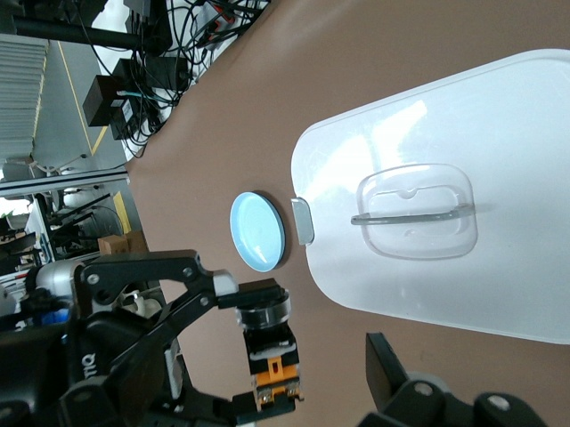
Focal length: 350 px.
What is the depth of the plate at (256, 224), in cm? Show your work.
Physical size ≈ 18.0 cm
Opposite edges: (245, 193), (270, 270)
Size in pixels = sqrt((270 - 245)^2 + (270 - 193)^2) = 81 px
Depth = focal length * physical size / size in pixels = 350 * 18.0 / 81 = 77.8 cm
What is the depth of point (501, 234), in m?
0.29
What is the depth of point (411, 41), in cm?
46.1
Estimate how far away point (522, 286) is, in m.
0.29
